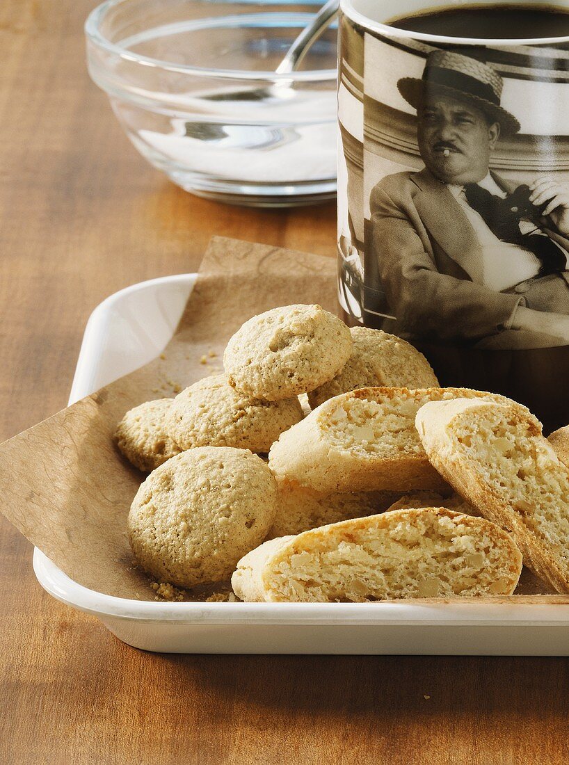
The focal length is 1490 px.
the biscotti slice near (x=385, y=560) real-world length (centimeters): 7.8
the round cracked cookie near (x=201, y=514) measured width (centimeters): 4.7
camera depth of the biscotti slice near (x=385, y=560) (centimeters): 40.5
